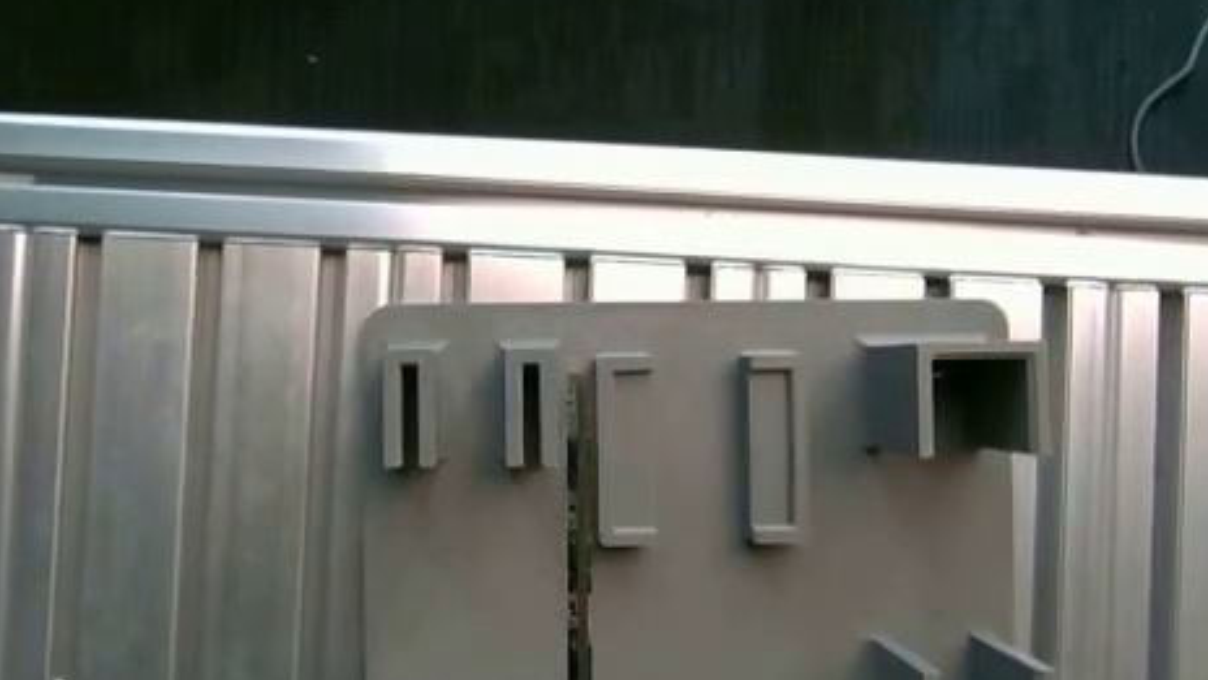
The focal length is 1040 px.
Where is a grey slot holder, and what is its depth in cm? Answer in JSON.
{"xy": [915, 420], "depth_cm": 29.4}
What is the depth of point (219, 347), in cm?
33.1
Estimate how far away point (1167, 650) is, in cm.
33.7
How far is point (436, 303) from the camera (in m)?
0.332
